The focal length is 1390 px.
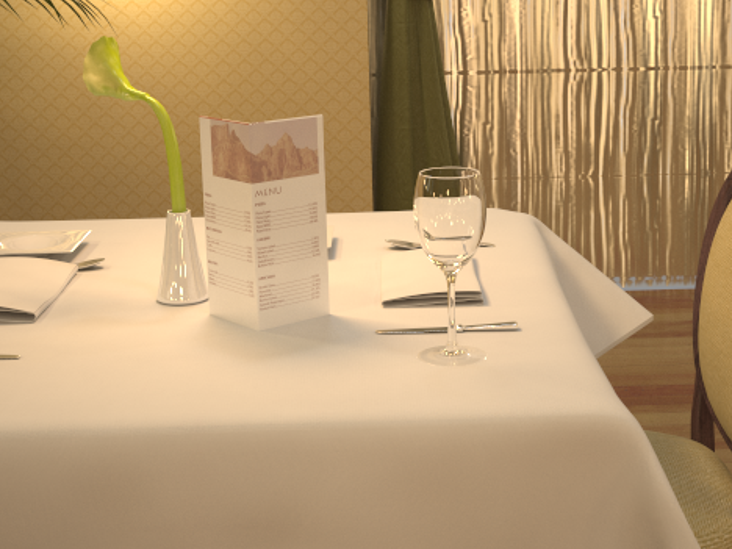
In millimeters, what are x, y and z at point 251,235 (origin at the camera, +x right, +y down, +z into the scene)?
(-148, -51, 1808)

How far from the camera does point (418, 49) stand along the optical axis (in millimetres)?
4561

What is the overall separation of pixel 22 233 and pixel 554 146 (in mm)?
2745

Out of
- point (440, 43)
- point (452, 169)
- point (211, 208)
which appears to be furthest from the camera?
point (440, 43)

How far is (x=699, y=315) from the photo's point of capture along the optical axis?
2.19 m

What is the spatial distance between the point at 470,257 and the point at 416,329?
0.62ft

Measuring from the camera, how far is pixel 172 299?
1.96 meters

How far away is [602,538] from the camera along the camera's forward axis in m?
1.54

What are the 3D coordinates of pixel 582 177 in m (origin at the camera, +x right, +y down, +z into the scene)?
(0.76, -0.34, 4.80)

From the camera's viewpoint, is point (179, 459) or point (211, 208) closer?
point (179, 459)

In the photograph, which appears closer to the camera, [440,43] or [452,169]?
[452,169]

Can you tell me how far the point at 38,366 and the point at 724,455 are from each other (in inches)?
82.3

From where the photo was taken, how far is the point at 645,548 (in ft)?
4.98

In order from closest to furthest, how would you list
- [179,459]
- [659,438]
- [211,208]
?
1. [179,459]
2. [211,208]
3. [659,438]

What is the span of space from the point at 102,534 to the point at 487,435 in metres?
0.43

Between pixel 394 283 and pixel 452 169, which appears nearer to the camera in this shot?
pixel 452 169

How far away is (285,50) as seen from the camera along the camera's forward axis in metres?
4.53

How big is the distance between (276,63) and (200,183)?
1.56 feet

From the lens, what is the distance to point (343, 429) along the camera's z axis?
1.51 m

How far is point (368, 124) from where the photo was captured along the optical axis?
4.59 metres

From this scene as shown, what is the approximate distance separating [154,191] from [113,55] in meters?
2.72

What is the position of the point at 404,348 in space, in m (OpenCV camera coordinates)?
(0.05, 0.09, 1.74)

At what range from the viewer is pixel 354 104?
4.57 meters
